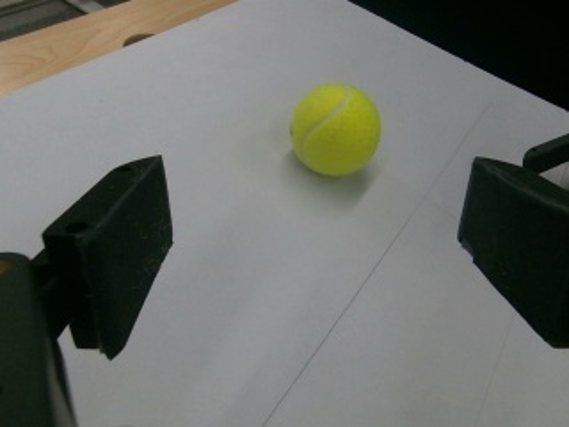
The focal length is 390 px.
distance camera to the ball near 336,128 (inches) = 10.2
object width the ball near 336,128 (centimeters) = 6.3
